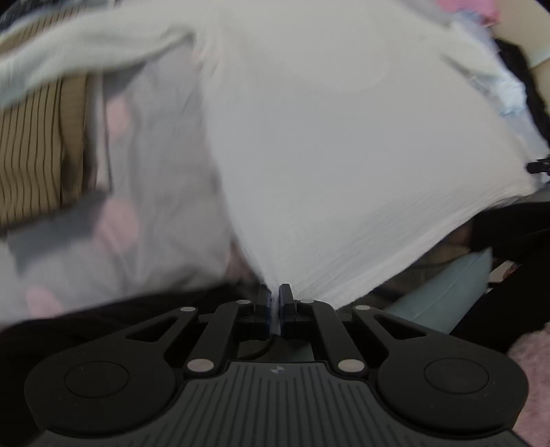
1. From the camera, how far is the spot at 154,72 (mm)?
Roughly 271 mm.
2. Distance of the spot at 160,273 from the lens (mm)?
About 257 mm.
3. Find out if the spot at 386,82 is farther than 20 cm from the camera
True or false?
true
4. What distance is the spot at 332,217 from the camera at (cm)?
25.4 cm from the camera.
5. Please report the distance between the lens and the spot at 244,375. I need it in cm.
That's 5.8 cm.
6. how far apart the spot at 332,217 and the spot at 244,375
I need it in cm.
Looks like 21.3 cm.
